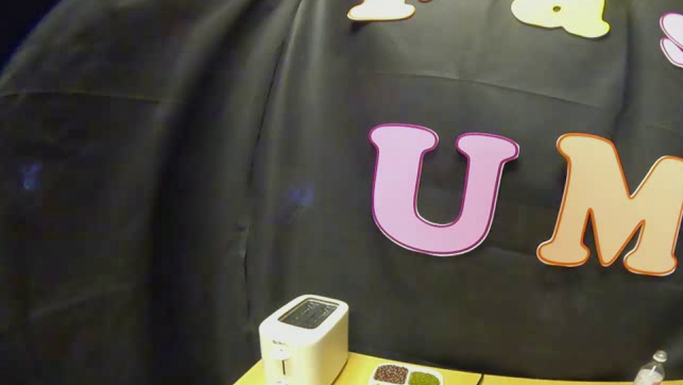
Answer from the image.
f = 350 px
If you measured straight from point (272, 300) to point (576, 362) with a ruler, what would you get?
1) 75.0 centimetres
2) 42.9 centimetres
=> 1)
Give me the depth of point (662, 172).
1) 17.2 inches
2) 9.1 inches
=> 1)
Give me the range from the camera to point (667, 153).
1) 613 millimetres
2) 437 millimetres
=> 2)
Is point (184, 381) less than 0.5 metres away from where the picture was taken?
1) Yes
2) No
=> 2)
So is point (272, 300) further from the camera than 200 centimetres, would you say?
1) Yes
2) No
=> 2)
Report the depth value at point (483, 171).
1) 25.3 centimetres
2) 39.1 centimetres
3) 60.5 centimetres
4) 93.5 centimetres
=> 3)
